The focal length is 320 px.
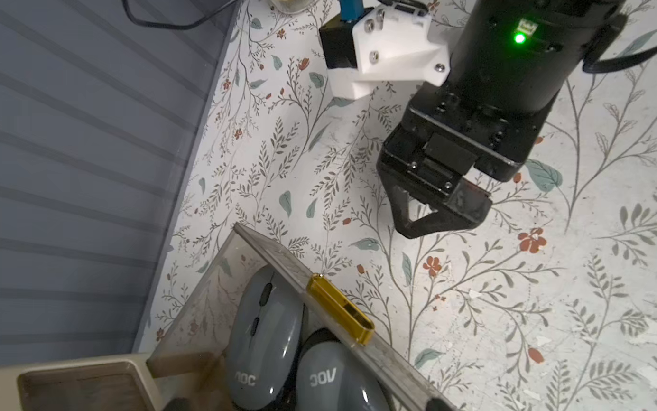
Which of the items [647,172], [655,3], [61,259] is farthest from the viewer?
[61,259]

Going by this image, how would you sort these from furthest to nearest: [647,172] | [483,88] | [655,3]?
[655,3]
[647,172]
[483,88]

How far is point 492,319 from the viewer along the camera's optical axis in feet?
0.839

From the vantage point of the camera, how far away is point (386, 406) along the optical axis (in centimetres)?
17.7

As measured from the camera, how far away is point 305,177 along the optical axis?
381 millimetres

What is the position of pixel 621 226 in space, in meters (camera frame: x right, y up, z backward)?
(0.201, -0.015, -0.236)

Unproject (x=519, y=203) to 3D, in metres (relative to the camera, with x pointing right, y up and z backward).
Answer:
(0.152, 0.000, -0.269)

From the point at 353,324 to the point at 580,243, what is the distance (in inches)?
7.31

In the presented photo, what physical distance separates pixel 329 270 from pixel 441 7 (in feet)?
0.902

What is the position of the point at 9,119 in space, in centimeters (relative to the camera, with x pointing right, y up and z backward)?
(-36.3, 9.1, -34.4)

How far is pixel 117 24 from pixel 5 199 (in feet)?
0.817

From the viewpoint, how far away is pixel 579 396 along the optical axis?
22.0 centimetres

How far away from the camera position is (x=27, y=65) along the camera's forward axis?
353 millimetres

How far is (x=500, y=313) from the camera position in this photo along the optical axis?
0.834 feet

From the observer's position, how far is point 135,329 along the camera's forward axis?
49.8 centimetres

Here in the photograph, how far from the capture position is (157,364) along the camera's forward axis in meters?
0.229

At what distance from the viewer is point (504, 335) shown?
249 millimetres

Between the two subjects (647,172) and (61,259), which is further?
(61,259)

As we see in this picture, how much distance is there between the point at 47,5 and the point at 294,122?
0.308 meters

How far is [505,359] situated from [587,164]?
0.488 feet

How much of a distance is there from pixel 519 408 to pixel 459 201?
163 mm

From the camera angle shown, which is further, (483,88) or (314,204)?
(314,204)

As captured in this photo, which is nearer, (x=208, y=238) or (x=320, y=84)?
(x=320, y=84)
